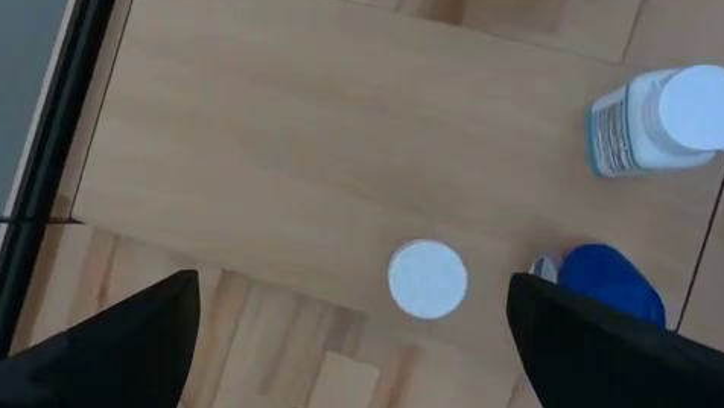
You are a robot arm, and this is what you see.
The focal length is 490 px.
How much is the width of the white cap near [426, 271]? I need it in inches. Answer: 1.4 in
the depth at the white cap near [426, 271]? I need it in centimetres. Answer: 24.0 cm
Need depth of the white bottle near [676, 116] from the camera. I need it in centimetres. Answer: 22.1 cm
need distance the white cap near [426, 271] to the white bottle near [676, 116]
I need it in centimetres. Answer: 13.2 cm
